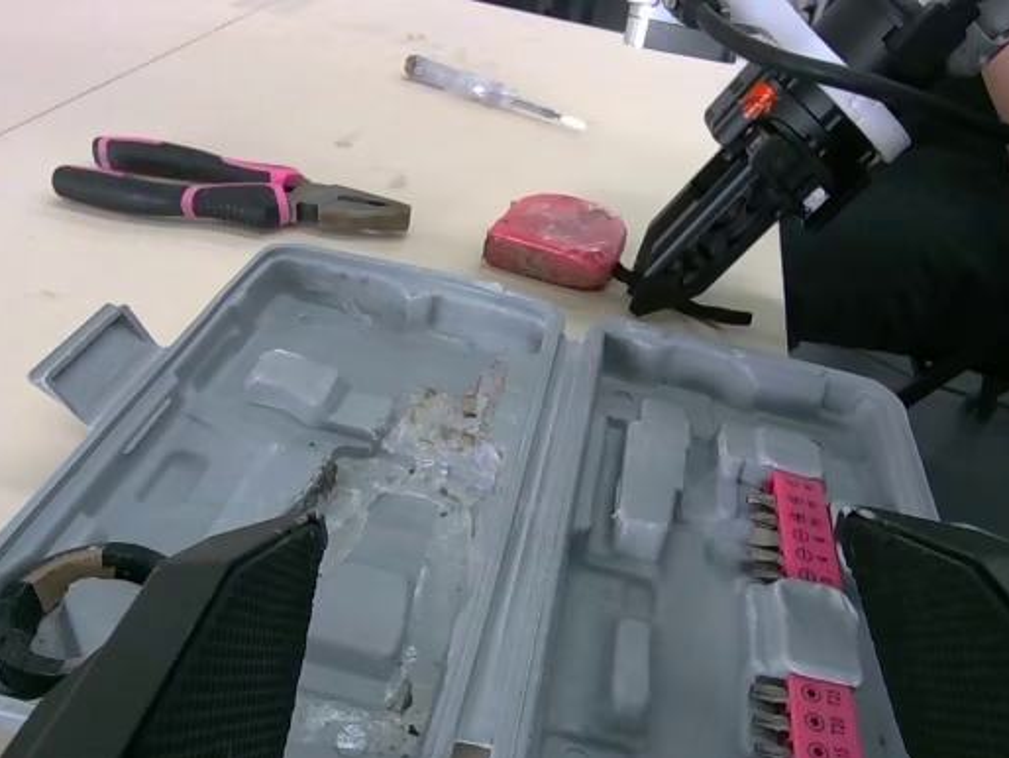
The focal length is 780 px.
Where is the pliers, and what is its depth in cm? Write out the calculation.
Position in the image: (254, 195)
Opposite edges: (63, 166), (410, 210)
Apparent size = sqrt((410 - 63)**2 + (210 - 166)**2) = 350 px
Actual size ~ 15.4 cm
Distance from the camera = focal length * actual size / apparent size = 780 * 15.4 / 350 = 34.3 cm
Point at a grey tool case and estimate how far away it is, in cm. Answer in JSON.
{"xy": [536, 594], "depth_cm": 19.9}
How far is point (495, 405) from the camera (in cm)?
26.4
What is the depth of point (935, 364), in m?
0.955
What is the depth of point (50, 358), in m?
0.215
